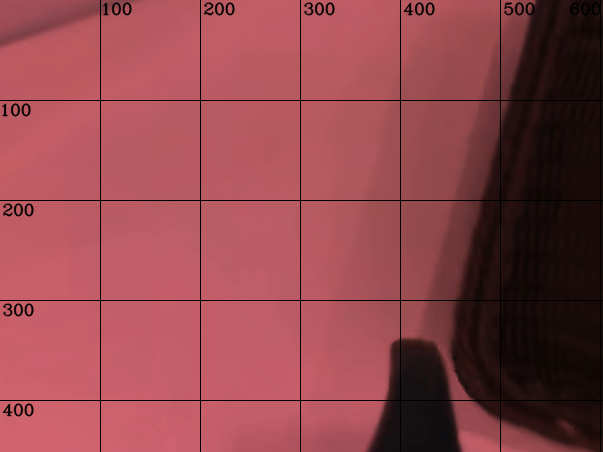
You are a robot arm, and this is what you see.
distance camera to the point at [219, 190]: 20.0 in
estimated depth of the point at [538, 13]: 16.5 in
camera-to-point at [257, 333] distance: 18.8 in
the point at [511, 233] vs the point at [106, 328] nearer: the point at [511, 233]
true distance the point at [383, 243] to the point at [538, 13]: 6.4 in
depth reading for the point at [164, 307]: 19.1 in
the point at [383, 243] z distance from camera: 19.2 in
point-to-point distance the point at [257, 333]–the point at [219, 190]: 3.8 in
